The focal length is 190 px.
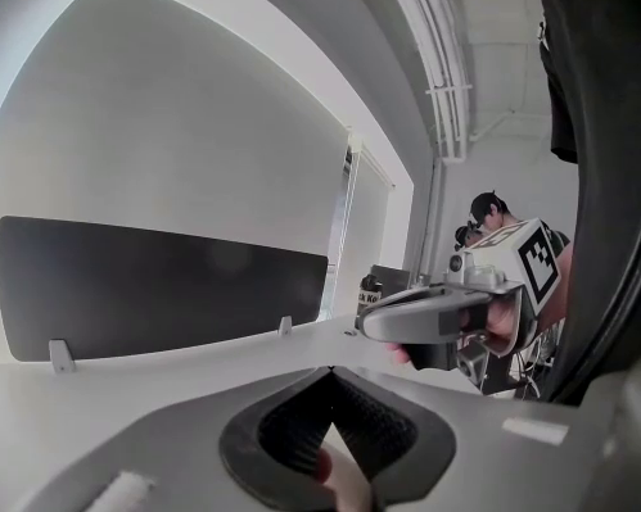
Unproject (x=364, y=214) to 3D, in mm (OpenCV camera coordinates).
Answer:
(297, -286, 1307)

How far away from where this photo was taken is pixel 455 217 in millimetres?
2450

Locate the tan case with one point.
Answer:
(346, 499)

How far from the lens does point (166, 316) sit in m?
0.308

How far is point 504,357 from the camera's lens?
117 mm

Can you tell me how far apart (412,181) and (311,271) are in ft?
4.682

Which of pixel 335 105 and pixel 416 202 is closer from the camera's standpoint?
pixel 335 105

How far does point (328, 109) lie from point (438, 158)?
93.80 inches

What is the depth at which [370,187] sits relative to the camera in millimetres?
1333

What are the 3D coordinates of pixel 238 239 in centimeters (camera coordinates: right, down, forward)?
(-26.7, -5.7, 61.3)

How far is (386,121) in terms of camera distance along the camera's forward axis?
1049mm

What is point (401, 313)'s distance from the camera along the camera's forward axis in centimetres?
13.4

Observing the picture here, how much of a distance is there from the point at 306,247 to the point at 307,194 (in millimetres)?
231

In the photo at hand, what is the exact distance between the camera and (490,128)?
2119 millimetres

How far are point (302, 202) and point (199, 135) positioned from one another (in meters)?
0.456

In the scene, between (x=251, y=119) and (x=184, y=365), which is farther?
(x=251, y=119)

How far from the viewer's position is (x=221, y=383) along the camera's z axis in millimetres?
287

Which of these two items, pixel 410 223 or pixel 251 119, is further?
pixel 410 223
